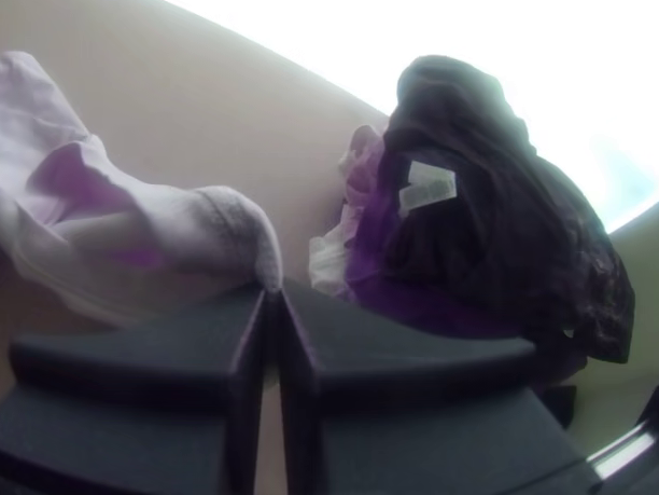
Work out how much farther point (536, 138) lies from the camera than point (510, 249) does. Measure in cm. Roughly 33.2 cm
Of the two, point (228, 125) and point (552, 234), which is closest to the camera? Point (552, 234)
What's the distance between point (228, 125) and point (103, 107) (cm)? Roughly 16.5 cm
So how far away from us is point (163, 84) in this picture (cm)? Roughly 41.6 cm
